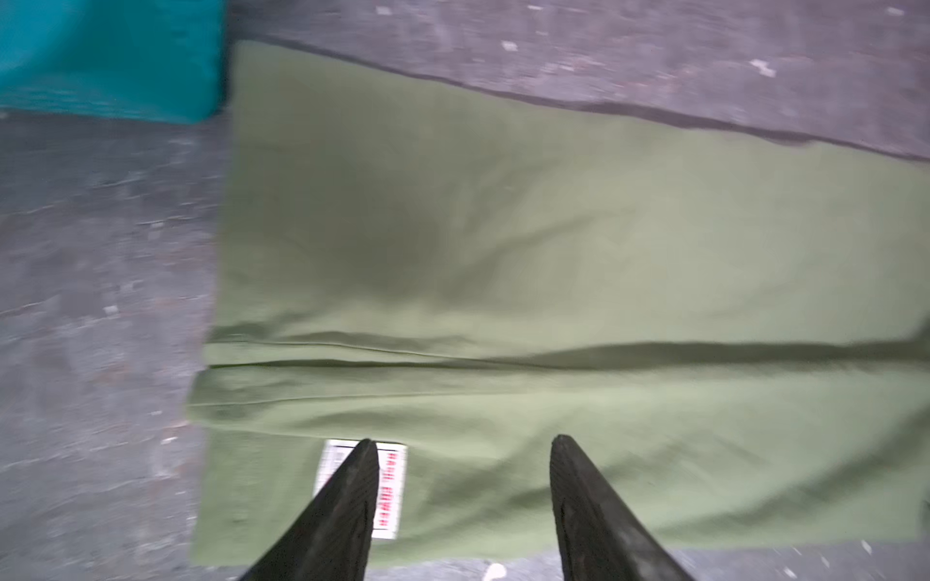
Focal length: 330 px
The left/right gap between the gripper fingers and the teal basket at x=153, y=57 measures twelve centimetres left.
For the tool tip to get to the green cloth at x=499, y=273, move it two centimetres right, one centimetre up and eleven centimetres forward.
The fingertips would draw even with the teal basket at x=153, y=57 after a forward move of eight centimetres.
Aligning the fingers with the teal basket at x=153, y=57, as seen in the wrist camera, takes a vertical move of ten centimetres up.
